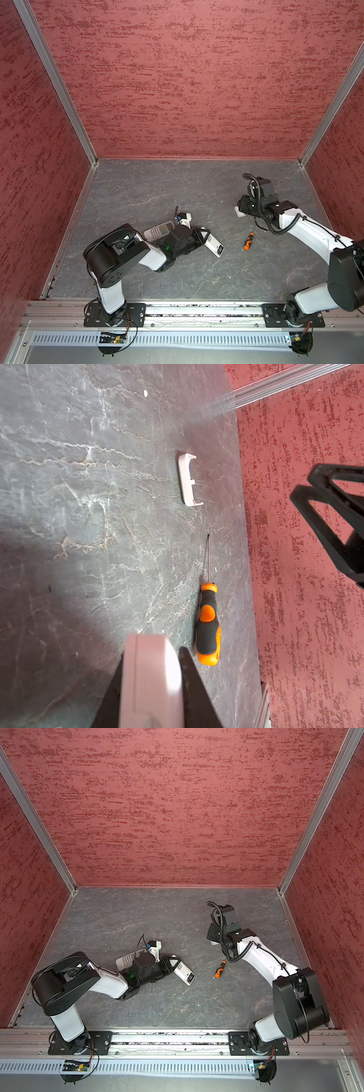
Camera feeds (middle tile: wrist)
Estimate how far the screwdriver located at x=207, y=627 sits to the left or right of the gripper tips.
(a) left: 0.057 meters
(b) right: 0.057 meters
b

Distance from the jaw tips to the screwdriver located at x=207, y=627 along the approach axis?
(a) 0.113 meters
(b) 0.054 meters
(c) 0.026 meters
a

